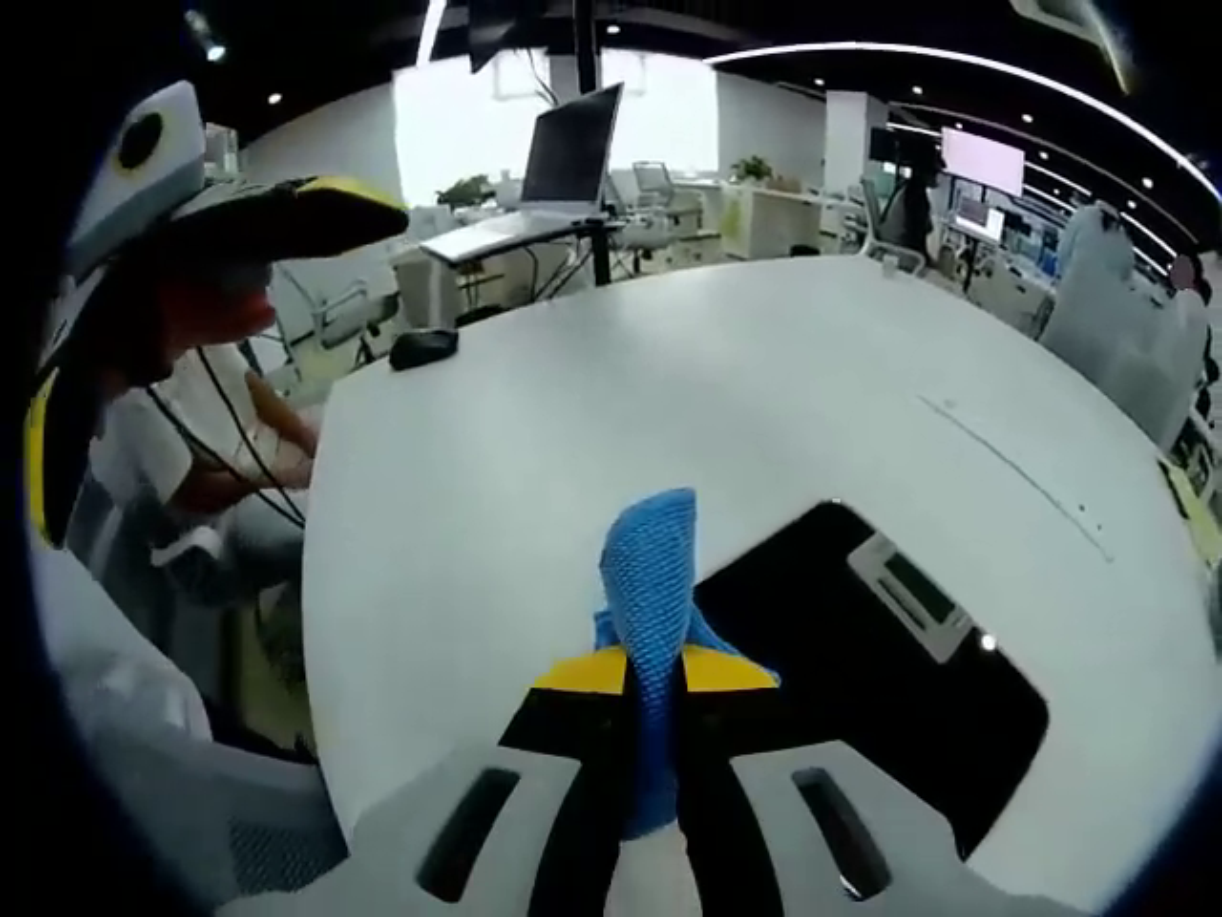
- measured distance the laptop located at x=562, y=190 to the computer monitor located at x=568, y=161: 61 mm
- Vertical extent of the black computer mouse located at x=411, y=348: 32 mm
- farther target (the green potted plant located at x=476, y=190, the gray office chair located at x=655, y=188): the gray office chair
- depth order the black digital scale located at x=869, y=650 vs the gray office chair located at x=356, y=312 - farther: the gray office chair
